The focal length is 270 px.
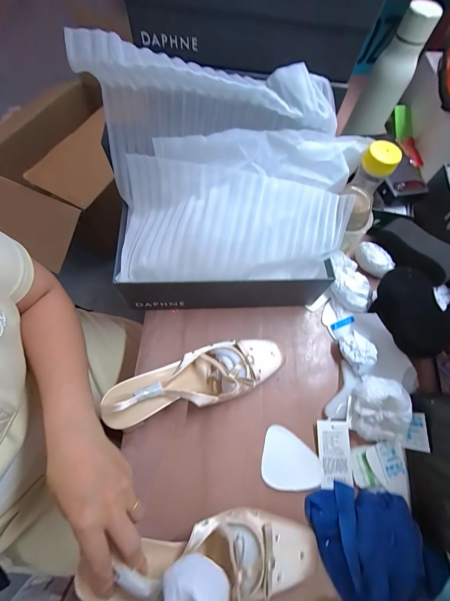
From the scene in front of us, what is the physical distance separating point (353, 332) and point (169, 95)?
39.0cm

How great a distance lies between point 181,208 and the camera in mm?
338

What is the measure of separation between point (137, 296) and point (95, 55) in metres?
0.258

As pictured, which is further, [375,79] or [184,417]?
[375,79]

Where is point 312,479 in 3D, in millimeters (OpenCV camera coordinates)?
(113, 229, 345)

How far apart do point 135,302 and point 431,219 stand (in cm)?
61.1

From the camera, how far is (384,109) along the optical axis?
1.811 ft

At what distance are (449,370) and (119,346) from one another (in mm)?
512

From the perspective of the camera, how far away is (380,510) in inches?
12.62

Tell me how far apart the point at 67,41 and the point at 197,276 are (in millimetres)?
236

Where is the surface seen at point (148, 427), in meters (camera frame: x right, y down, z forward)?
(-0.103, 0.171, 0.363)

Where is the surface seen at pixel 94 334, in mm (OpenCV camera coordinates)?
(-230, 60, 472)

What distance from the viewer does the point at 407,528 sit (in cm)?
31.1

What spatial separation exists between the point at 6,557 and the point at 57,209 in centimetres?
95.5

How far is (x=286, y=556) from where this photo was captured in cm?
29.1

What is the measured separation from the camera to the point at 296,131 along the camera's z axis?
30.4 cm

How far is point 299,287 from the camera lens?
1.268 ft

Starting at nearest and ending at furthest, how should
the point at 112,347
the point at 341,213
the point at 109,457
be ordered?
the point at 109,457, the point at 341,213, the point at 112,347

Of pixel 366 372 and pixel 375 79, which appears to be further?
pixel 375 79

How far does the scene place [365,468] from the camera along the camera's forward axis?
0.357m

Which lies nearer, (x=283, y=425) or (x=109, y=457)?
(x=109, y=457)

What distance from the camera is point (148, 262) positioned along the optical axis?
0.352 meters

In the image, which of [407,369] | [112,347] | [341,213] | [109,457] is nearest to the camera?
[109,457]
